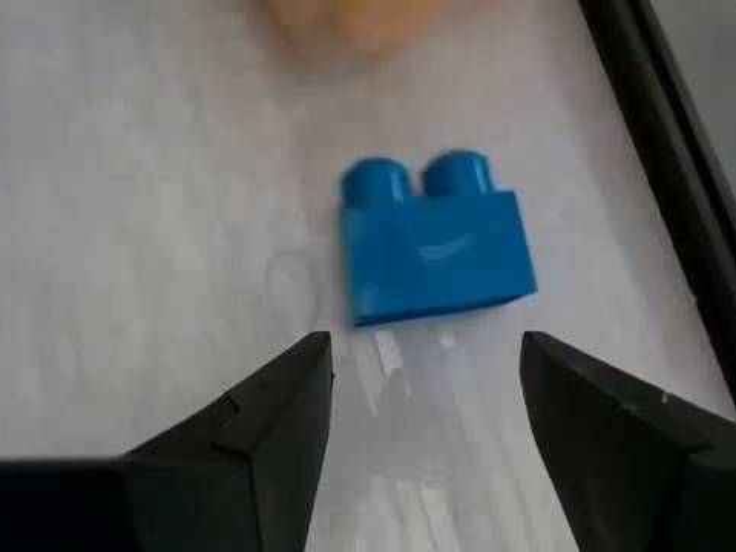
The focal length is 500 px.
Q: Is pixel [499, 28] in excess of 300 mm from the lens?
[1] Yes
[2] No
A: [2]
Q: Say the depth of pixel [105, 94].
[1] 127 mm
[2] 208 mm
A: [2]
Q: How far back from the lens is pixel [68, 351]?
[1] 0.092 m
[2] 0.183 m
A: [2]
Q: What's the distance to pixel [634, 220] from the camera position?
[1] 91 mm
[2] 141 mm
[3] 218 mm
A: [3]
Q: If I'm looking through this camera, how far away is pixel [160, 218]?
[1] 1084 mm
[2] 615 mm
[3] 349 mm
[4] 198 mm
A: [4]
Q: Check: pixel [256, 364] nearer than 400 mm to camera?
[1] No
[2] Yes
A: [2]
